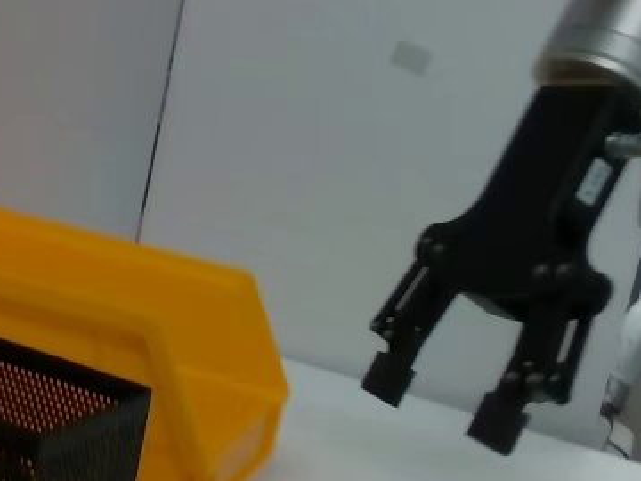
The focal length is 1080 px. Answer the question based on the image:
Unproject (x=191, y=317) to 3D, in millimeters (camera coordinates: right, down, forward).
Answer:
(-71, 43, 590)

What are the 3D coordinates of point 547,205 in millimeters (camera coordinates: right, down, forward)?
(101, -16, 490)

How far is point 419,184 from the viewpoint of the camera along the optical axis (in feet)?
2.862

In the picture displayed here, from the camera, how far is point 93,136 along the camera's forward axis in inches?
33.00

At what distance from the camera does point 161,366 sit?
0.460 metres

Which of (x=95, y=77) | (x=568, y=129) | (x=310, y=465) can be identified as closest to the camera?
(x=568, y=129)

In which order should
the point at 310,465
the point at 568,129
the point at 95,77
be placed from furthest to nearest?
1. the point at 95,77
2. the point at 310,465
3. the point at 568,129

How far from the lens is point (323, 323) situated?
0.907m

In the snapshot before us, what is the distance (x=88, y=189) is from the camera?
0.852 metres

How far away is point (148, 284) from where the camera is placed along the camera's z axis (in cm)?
59.2

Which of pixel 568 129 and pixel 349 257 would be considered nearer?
pixel 568 129

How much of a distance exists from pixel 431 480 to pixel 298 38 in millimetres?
386

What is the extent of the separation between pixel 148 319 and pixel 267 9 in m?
0.493

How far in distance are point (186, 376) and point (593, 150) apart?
0.245 metres

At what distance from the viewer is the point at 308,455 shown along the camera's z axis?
685 millimetres

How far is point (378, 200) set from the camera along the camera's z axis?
884 mm

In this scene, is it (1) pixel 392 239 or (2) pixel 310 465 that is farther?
(1) pixel 392 239

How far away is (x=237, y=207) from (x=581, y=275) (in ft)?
1.574

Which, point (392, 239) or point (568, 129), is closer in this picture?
point (568, 129)

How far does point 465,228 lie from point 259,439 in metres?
0.158

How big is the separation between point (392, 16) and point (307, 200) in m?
0.163

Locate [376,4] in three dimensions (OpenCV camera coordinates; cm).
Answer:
(4.4, -18.8, 86.7)

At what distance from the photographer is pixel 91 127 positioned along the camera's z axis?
0.832m
